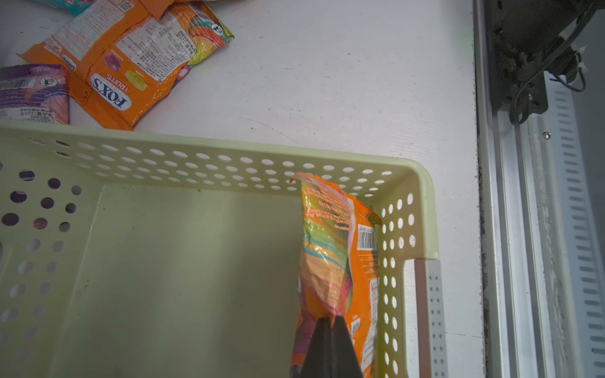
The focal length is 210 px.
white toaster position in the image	not in this picture
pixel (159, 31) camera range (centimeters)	21.8
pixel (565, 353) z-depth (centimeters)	20.5
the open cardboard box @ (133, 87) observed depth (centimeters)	not in the image
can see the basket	yes
